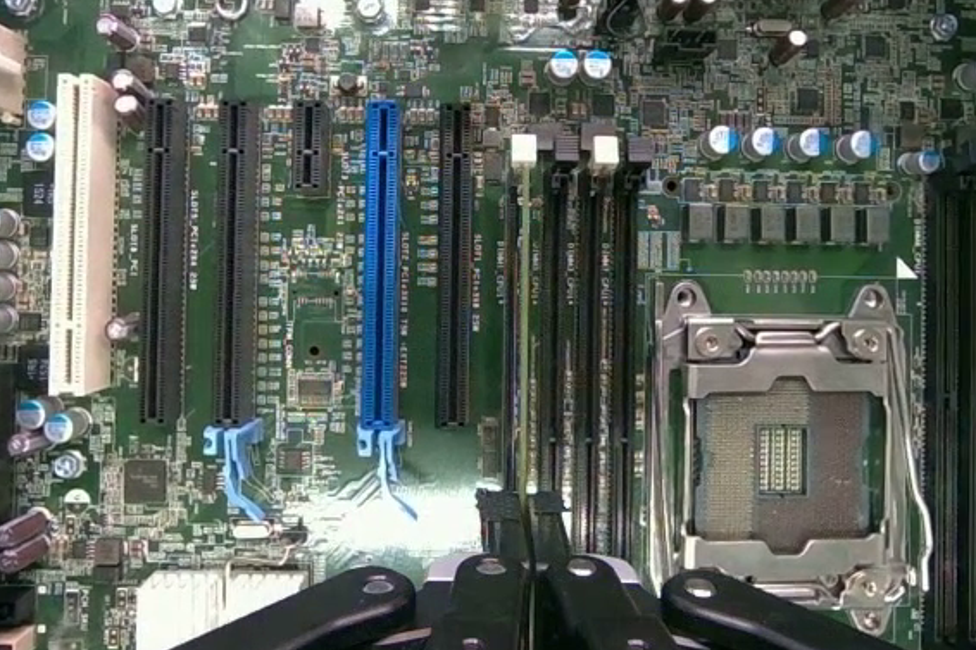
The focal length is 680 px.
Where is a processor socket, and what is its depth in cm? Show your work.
Location: (783, 443)
Opposite edges: (652, 454), (914, 459)
Span in pixels = √((914 - 652)² + (459 - 454)²) = 262 px
Real span ≈ 7.5 cm
Depth = focal length · real span / span in pixels = 680 · 7.5 / 262 = 19.5 cm
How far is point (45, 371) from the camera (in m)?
0.188
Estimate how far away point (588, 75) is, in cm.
19.1
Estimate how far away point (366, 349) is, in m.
0.189
